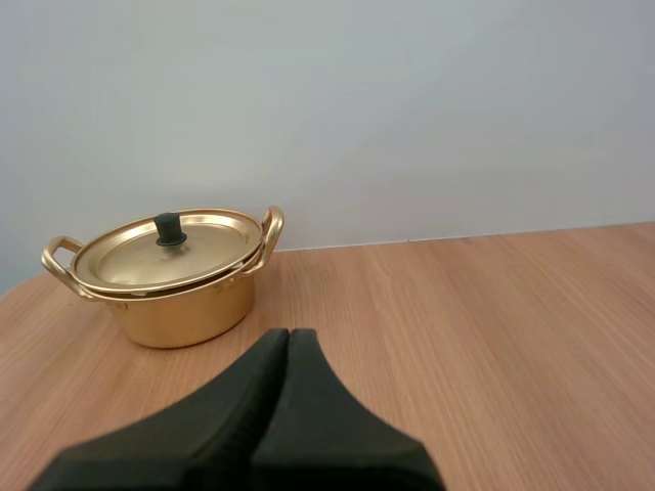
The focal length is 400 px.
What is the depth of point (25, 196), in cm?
45.7
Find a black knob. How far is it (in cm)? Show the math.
Position in the image: (169, 227)
Edge pixels: (168, 213), (172, 246)
Size in pixels = √((172 - 168)² + (246 - 213)²) = 33 px
Physical size ≈ 3.0 cm
Depth = focal length · physical size / size in pixels = 400 · 3.0 / 33 = 36.4 cm
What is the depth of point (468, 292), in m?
0.40
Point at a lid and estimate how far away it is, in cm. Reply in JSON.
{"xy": [165, 251], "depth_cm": 35.8}
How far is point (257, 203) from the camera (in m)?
0.48
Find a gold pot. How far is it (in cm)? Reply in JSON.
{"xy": [171, 273], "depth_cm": 32.3}
